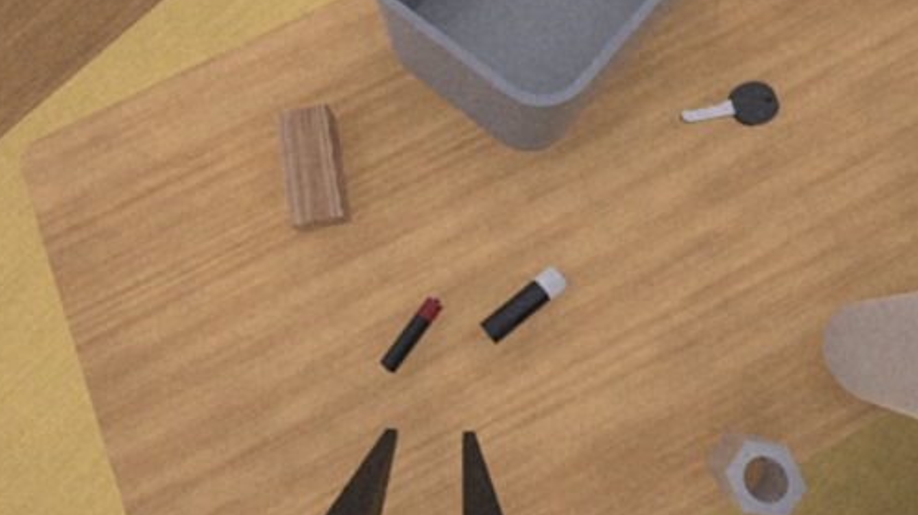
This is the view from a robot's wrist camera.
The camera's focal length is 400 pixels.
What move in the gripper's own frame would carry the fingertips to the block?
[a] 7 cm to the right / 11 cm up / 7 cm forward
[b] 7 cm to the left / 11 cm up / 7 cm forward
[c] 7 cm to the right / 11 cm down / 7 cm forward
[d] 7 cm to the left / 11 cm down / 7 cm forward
b
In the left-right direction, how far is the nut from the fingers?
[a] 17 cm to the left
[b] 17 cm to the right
b
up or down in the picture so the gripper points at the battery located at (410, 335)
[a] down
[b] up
b
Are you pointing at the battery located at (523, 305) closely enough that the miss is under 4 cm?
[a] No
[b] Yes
a
